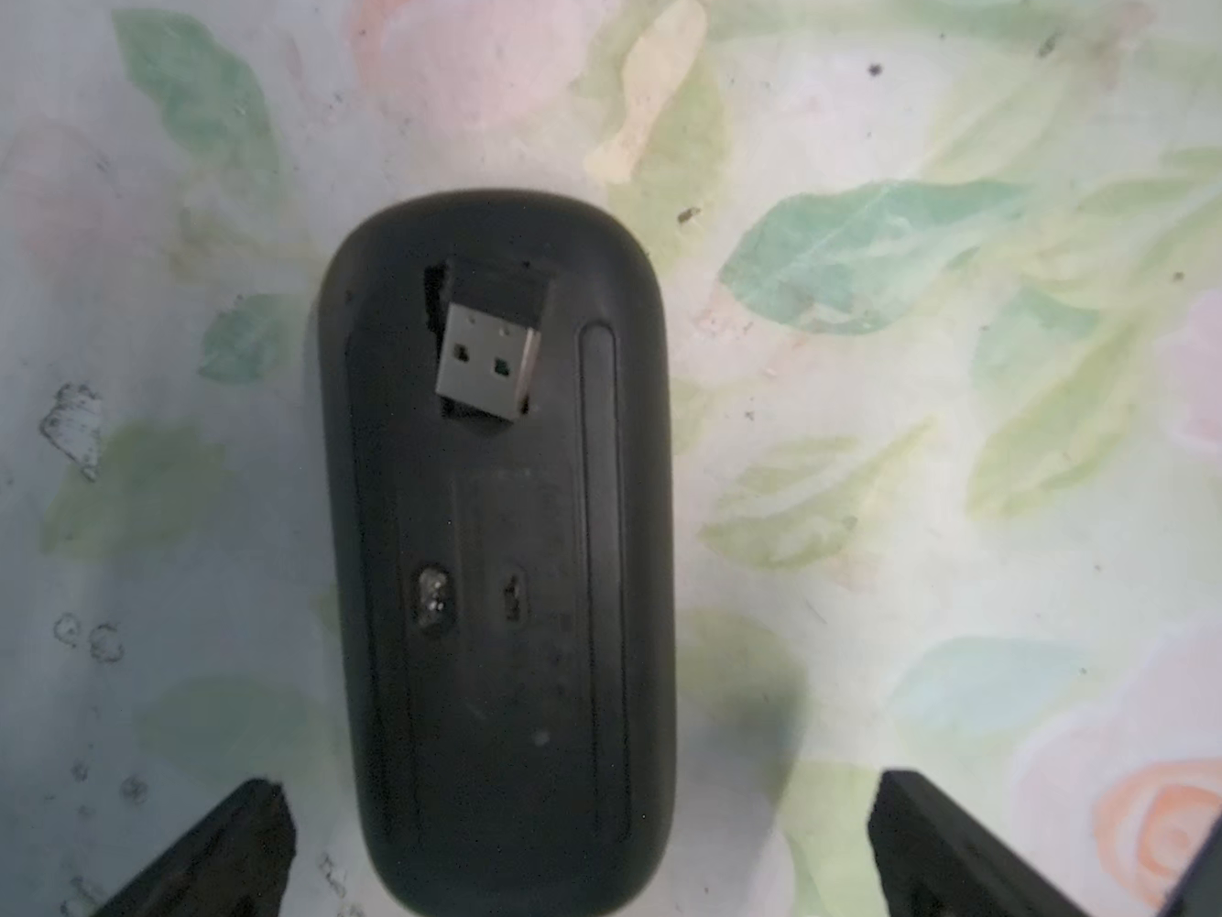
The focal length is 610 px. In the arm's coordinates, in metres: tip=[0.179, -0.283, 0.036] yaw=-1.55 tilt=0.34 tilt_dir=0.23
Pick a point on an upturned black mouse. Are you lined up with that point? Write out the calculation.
Upturned black mouse: at (501, 608)
Spot straight below the gripper: (582, 780)
Gap right in the picture ~ -0.011 m
Gap up in the picture ~ 0.026 m
Picture right, in the arm's axes = (cos(yaw), sin(yaw)) = (cos(-1.55), sin(-1.55)) = (0.021, -1.000)
Picture up, in the arm's axes = (-sin(yaw), cos(yaw)) = (1.000, 0.021)
Move = gap right * picture right + gap up * picture up = -0.011 * (0.021, -1.000) + 0.026 * (1.000, 0.021) = (0.026, 0.012) m
New position = tip + move = (0.179, -0.283) + (0.026, 0.012) = (0.205, -0.271) m
Length of the move = sqrt(0.026**2 + 0.012**2) = 0.029 m
Lined up (within 0.02 m)? 0.029 >= 0.02, so no
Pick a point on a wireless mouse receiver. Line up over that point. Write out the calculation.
Wireless mouse receiver: at (487, 361)
Spot straight below the gripper: (582, 780)
Gap right in the picture ~ -0.013 m
Gap up in the picture ~ 0.060 m
Picture right, in the arm's axes = (cos(yaw), sin(yaw)) = (cos(-1.55), sin(-1.55)) = (0.021, -1.000)
Picture up, in the arm's axes = (-sin(yaw), cos(yaw)) = (1.000, 0.021)
Move = gap right * picture right + gap up * picture up = -0.013 * (0.021, -1.000) + 0.060 * (1.000, 0.021) = (0.060, 0.014) m
New position = tip + move = (0.179, -0.283) + (0.060, 0.014) = (0.239, -0.269) m
Length of the move = sqrt(0.060**2 + 0.014**2) = 0.062 m
Lined up before moving (within 0.02 m)? 0.062 >= 0.02, so no
